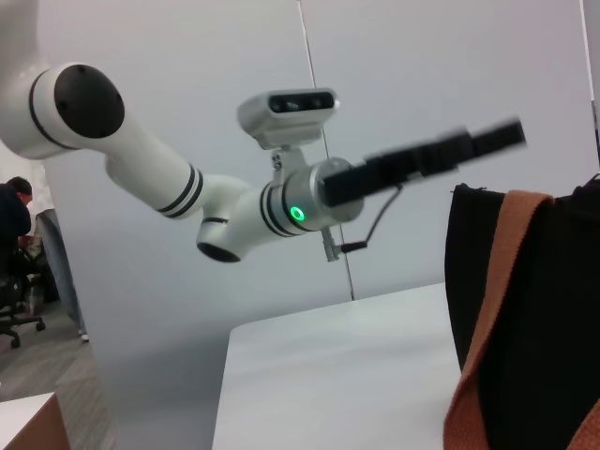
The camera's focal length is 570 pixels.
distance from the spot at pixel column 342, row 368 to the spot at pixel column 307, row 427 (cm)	12.0
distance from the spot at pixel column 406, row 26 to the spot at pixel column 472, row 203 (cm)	55.8
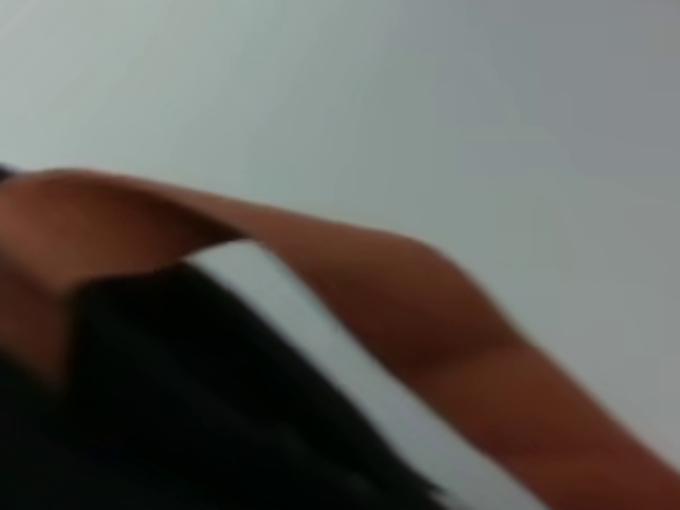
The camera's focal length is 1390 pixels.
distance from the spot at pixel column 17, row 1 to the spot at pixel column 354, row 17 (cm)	15.4
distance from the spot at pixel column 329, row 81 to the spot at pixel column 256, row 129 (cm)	3.3
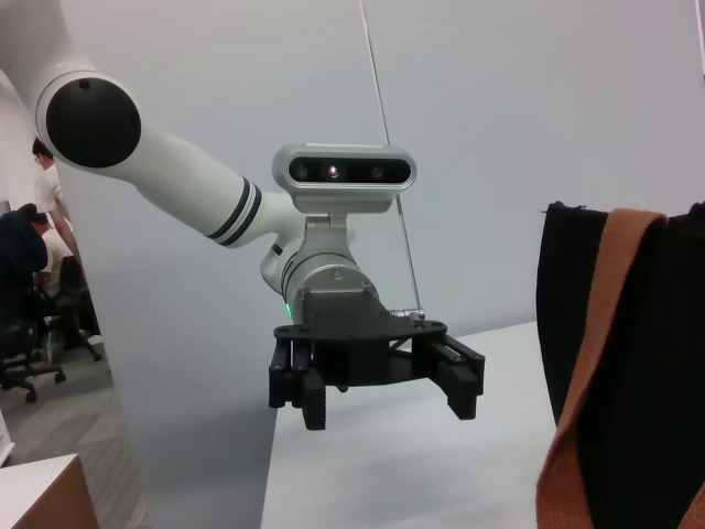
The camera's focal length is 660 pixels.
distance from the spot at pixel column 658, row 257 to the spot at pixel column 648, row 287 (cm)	1.4
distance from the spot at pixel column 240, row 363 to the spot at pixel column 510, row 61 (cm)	50.4
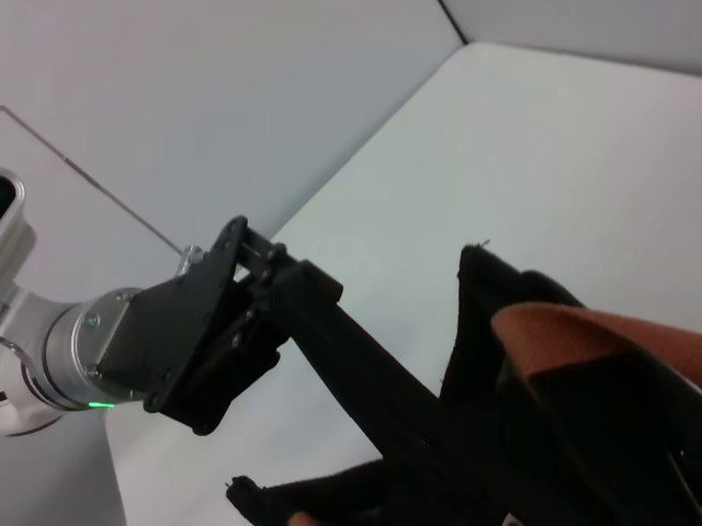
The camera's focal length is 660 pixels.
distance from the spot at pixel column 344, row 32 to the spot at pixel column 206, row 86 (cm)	16.5
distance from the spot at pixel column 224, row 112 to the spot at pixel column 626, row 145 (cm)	40.3
